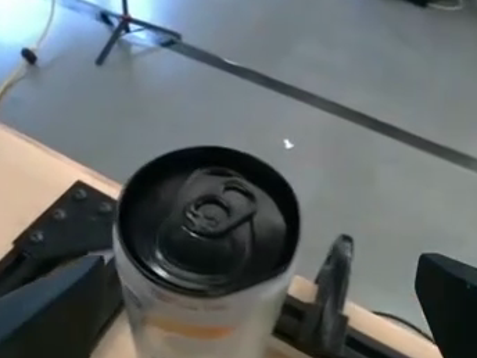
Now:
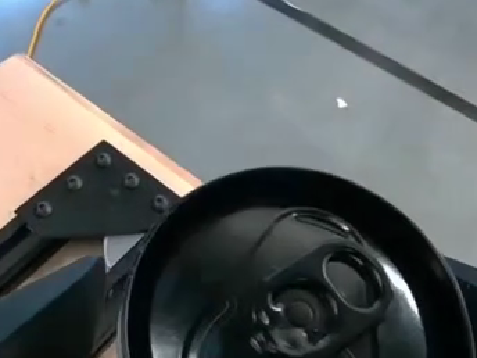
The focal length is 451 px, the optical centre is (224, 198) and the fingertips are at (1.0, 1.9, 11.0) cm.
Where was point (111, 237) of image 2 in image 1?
[94, 251]
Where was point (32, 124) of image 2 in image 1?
[17, 176]
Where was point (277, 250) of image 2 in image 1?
[194, 188]
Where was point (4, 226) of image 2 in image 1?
[5, 256]
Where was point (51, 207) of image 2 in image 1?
[42, 235]
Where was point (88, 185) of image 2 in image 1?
[69, 215]
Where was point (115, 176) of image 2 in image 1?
[91, 206]
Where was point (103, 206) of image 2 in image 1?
[84, 229]
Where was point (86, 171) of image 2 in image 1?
[67, 205]
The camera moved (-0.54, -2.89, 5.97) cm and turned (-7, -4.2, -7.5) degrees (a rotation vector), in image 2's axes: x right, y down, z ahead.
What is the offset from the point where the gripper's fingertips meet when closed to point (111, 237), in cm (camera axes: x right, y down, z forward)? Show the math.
Same point in image 1: (94, 251)
Lens distortion: small
Without the rotation = (94, 251) rotated by (7, 4.2, 7.5) degrees = (128, 180)
Disparity in y = 180 - 237 = -57 px
Pixels from centre = 180 - 198 = -18 px
Depth = (focal length × move down - pixels from centre × move ahead) / disparity = (451 × (-2.89) - (-18) × 5.97) / (-57) = (-1303.39 - (-107.46)) / (-57) = -1195.93 / (-57) = 21.0 cm
Right of the camera = (x - centre x) × depth / focal length = (111 - 224) × 21.0 / 451 = -5.3 cm
Down from the camera = (y - centre y) × depth / focal length = (237 - 198) × 21.0 / 451 = 1.8 cm
Offset = (right, down, depth) - fingertips = (-5.3, 1.8, 21.0) - (1.0, 1.9, 11.0) = (-6.3, -0.1, 10.0) cm
Would closing now pinch that exact spot? no
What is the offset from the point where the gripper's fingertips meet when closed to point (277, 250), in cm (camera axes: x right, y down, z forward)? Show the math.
Same point in image 1: (194, 188)
Lens distortion: small
Without the rotation = (194, 188) rotated by (7, 4.2, 7.5) degrees = (232, 131)
Disparity in y = 131 - 250 = -119 px
Pixels from centre = 131 - 198 = -67 px
Depth = (focal length × move down - pixels from centre × move ahead) / disparity = (451 × (-2.89) - (-67) × 5.97) / (-119) = (-1303.39 - (-399.99)) / (-119) = -903.4 / (-119) = 7.6 cm
Right of the camera = (x - centre x) × depth / focal length = (277 - 224) × 7.6 / 451 = 0.9 cm
Down from the camera = (y - centre y) × depth / focal length = (250 - 198) × 7.6 / 451 = 0.9 cm
Offset = (right, down, depth) - fingertips = (0.9, 0.9, 7.6) - (1.0, 1.9, 11.0) = (-0.1, -1.0, -3.4) cm
Would closing now pinch that exact spot? no
